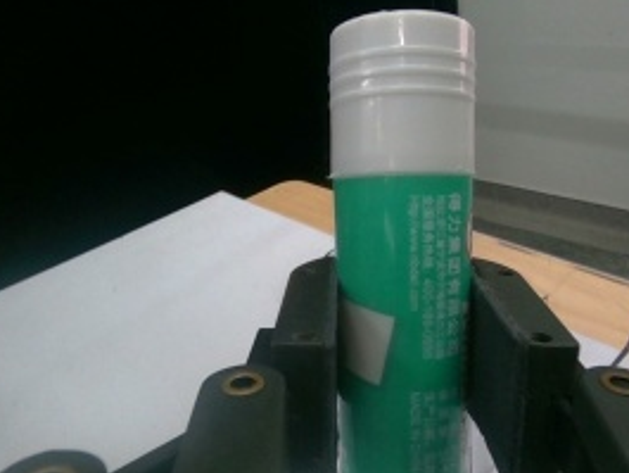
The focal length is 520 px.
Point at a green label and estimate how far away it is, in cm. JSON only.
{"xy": [402, 215], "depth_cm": 8.7}
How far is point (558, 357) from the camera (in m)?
0.07
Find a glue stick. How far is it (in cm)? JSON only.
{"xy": [402, 53], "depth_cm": 8.5}
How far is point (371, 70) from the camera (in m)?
0.09
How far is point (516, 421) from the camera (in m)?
0.08
